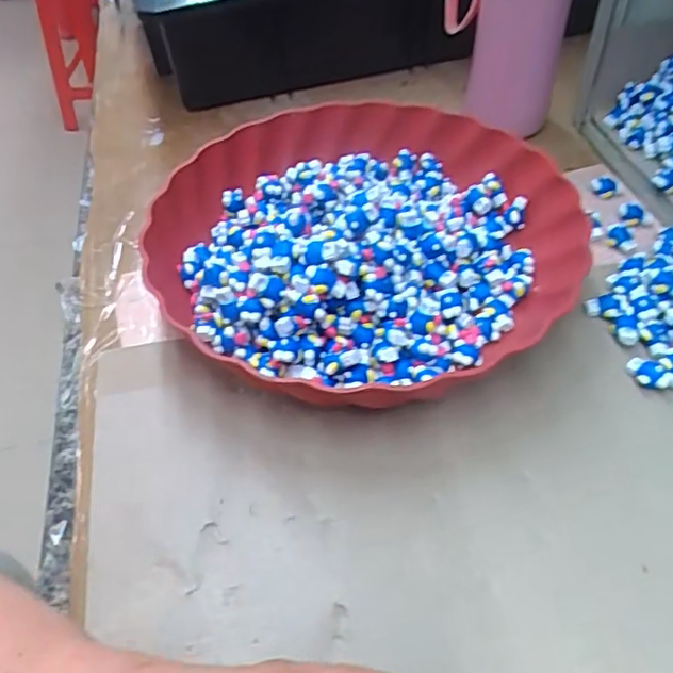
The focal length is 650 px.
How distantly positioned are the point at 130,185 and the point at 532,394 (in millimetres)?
330

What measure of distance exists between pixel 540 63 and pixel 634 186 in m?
0.12

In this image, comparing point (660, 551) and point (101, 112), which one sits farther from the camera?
point (101, 112)

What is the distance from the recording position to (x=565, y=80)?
49.4cm

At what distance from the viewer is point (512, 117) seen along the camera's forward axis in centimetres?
51.1

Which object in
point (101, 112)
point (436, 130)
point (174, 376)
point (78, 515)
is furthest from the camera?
point (101, 112)

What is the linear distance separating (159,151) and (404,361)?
0.30 meters

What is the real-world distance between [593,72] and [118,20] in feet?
1.69

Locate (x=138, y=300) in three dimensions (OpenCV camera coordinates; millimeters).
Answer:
(-123, -22, 401)

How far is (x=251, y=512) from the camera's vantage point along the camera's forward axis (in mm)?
297

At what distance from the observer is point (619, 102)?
48.2cm

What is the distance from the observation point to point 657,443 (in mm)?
316

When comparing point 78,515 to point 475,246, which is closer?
point 78,515

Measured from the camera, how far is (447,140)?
0.45 m

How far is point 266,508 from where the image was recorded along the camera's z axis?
0.30 metres

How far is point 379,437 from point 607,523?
11.0cm

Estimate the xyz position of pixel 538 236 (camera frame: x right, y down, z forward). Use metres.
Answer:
(0.126, -0.062, 0.402)

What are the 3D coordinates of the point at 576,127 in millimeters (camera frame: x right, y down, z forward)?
(194, -169, 521)

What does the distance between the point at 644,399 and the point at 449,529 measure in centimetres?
13.0

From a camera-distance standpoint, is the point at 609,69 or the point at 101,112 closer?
the point at 609,69

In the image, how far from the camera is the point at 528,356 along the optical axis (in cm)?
36.4

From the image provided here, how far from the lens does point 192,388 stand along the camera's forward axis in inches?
13.57

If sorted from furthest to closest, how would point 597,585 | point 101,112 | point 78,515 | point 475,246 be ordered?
1. point 101,112
2. point 475,246
3. point 78,515
4. point 597,585
